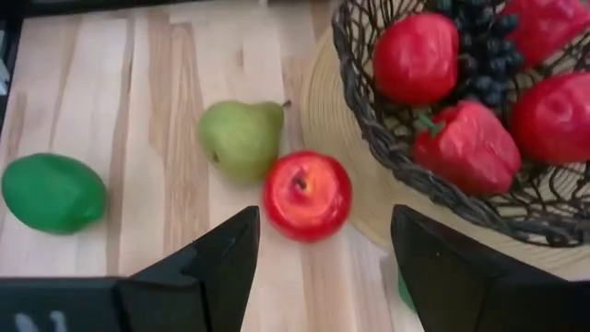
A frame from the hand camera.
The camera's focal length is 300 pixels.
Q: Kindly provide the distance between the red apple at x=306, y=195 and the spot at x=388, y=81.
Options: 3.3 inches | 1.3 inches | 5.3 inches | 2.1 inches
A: 5.3 inches
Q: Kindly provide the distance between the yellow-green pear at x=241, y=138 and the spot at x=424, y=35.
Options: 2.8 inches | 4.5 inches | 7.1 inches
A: 7.1 inches
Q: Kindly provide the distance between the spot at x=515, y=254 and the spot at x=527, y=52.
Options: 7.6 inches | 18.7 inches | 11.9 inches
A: 7.6 inches
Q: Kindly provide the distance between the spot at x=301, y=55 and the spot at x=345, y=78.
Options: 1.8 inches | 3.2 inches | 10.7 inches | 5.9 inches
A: 5.9 inches
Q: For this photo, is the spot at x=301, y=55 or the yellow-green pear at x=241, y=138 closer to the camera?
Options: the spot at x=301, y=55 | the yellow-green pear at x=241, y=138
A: the yellow-green pear at x=241, y=138
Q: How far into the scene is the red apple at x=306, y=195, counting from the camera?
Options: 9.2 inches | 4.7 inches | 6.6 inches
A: 9.2 inches
